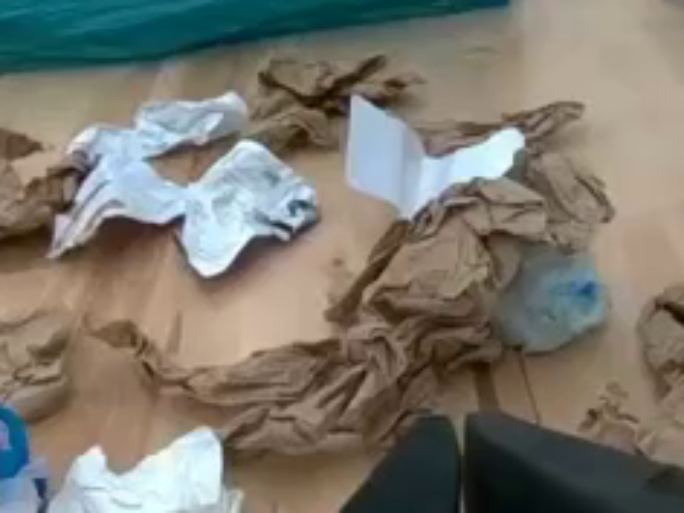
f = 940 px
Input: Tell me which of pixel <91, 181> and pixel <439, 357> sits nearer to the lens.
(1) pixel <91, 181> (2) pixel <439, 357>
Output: (2)
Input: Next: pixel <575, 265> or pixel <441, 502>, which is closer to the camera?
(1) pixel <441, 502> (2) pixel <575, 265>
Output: (1)
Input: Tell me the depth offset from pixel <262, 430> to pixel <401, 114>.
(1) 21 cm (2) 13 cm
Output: (1)
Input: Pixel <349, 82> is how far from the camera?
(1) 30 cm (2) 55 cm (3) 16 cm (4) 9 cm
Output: (2)
